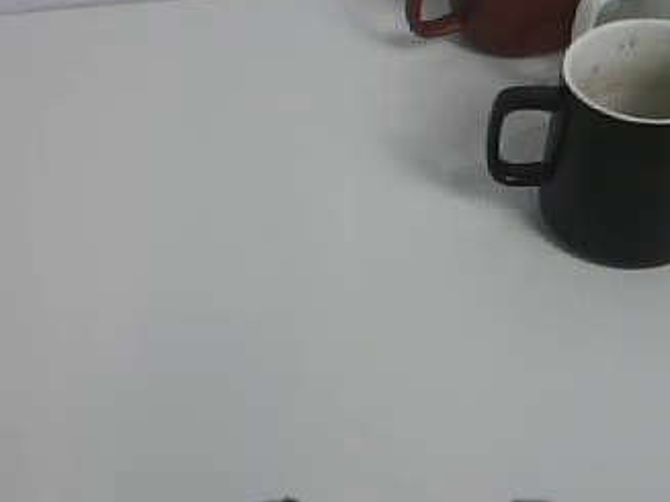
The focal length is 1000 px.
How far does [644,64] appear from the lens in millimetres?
496

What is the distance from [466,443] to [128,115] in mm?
301

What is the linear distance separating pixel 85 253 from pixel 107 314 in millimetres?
47

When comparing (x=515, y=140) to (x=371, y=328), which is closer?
(x=371, y=328)

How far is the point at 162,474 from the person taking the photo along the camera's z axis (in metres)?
0.417

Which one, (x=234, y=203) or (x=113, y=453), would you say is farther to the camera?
(x=234, y=203)

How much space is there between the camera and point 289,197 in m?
0.538

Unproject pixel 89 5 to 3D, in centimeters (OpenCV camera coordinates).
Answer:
(-16.3, -16.3, 69.3)

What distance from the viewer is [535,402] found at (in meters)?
0.428

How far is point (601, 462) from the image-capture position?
0.403 m

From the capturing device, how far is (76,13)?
27.13 inches

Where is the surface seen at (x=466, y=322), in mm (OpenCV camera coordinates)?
(61, 33, 464)

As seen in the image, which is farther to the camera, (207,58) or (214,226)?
(207,58)

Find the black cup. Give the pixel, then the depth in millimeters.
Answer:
(644,140), 429 millimeters

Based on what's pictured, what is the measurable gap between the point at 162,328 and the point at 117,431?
0.195ft

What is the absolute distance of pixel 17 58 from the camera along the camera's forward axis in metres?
0.655

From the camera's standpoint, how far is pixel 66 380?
457 mm

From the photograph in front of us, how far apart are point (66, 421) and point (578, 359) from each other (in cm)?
22.6
